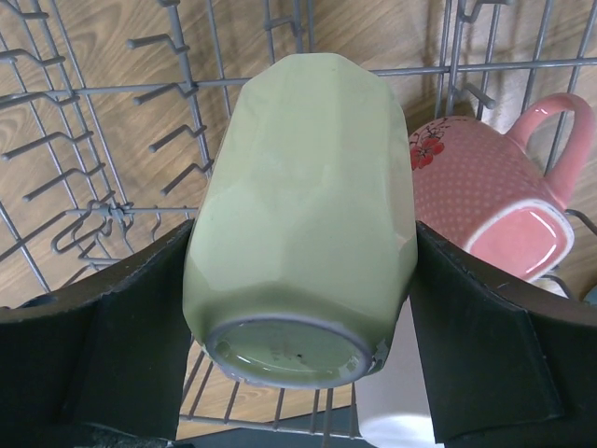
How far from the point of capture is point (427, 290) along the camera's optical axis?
11.4cm

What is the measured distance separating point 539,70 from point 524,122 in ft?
0.219

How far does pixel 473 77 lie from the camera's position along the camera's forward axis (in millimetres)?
261

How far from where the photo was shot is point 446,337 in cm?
10.1

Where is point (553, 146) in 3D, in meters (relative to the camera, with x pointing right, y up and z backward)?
(0.189, 0.060, -0.271)

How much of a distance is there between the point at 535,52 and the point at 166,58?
0.275 m

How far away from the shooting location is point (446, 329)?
0.330 ft

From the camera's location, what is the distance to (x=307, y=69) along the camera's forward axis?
141mm

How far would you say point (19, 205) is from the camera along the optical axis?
37.5cm

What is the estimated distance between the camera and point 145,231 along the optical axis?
1.170 feet

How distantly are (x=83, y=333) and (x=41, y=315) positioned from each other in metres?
0.011

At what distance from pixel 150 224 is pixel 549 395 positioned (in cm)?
34.8

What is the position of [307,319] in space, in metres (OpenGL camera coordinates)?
(0.001, -0.024, -0.093)

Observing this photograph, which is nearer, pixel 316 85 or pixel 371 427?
pixel 316 85

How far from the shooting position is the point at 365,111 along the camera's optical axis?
0.433 feet

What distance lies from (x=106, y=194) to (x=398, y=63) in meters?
0.286

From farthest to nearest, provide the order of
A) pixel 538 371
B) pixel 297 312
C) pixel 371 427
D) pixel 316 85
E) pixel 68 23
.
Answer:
1. pixel 68 23
2. pixel 371 427
3. pixel 316 85
4. pixel 297 312
5. pixel 538 371

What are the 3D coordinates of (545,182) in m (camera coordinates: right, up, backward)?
(0.130, 0.024, -0.194)

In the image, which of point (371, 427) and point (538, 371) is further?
point (371, 427)

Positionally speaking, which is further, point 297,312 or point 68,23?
point 68,23

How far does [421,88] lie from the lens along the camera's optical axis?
0.270 m

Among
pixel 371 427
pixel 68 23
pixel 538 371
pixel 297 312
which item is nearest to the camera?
pixel 538 371

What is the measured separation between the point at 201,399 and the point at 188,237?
1.278 feet
